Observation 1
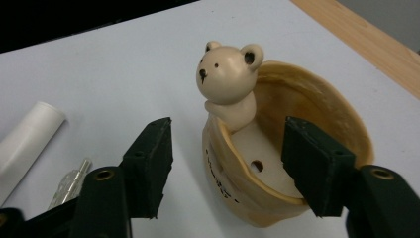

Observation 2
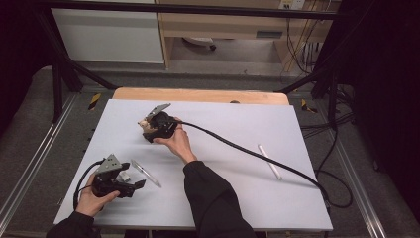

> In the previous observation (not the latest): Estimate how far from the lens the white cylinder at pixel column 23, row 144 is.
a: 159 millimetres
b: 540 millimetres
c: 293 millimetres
a
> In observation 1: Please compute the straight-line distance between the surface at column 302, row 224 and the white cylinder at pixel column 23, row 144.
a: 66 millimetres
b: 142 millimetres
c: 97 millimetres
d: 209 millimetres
d
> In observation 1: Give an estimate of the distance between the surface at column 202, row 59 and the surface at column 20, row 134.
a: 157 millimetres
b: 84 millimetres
a
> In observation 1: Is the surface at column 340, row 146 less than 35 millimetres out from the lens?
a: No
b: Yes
a
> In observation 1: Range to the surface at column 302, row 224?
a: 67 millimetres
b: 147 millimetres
b
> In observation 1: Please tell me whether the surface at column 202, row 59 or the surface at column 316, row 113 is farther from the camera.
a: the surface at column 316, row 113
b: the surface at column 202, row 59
a
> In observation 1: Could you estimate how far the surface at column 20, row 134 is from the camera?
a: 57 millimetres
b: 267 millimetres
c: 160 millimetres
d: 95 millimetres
c
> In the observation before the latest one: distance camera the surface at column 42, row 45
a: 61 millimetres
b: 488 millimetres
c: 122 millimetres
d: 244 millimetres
d
